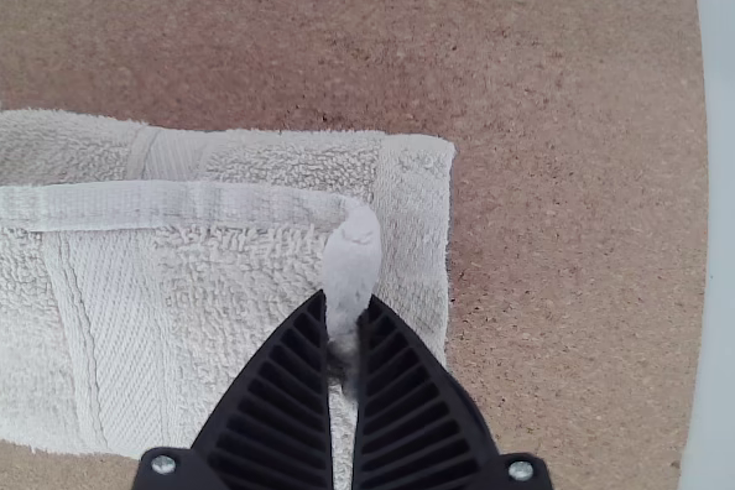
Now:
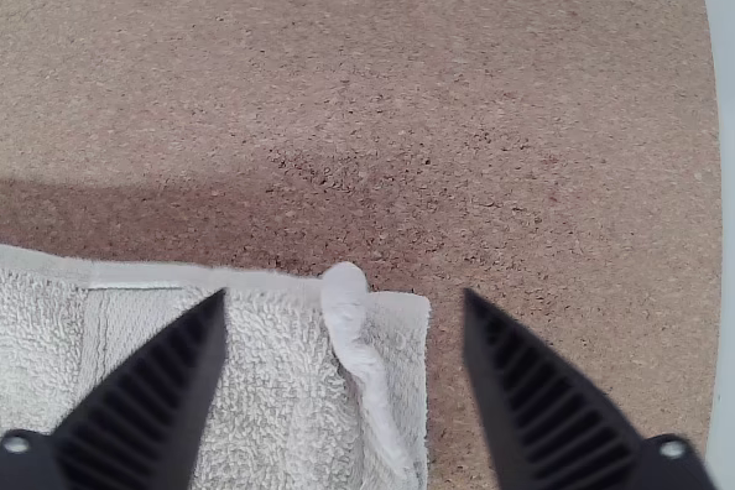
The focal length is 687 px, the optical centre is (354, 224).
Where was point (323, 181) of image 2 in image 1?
[367, 57]
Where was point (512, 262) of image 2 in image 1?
[524, 132]
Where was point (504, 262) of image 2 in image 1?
[517, 131]
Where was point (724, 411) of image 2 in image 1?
[718, 291]
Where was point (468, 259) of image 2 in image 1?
[486, 125]
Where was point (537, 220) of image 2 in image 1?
[545, 101]
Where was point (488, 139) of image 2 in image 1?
[504, 35]
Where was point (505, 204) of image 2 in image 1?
[518, 86]
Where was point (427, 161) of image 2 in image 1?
[454, 48]
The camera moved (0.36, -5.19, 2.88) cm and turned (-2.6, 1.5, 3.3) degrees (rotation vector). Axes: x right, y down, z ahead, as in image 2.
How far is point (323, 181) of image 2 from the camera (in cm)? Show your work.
In image 1: (367, 57)
Lens distortion: small
Corrected for the turn = (367, 57) rotated by (2.6, -1.5, -3.3) degrees = (338, 24)
Shift in y = 24 - 181 = -157 px
Pixels from centre = 24 - 224 = -200 px
Depth = (focal length · move down - pixels from centre · move ahead) / shift = (687 · (-5.19) - (-200) · 2.88) / (-157) = (-3565.53 - (-576)) / (-157) = -2989.53 / (-157) = 19.0 cm
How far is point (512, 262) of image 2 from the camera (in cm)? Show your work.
In image 1: (524, 132)
Lens distortion: small
Corrected for the turn = (524, 132) rotated by (2.6, -1.5, -3.3) degrees = (500, 92)
Shift in y = 92 - 262 = -170 px
Pixels from centre = 92 - 224 = -132 px
Depth = (focal length · move down - pixels from centre · move ahead) / shift = (687 · (-5.19) - (-132) · 2.88) / (-170) = (-3565.53 - (-380.16)) / (-170) = -3185.37 / (-170) = 18.7 cm
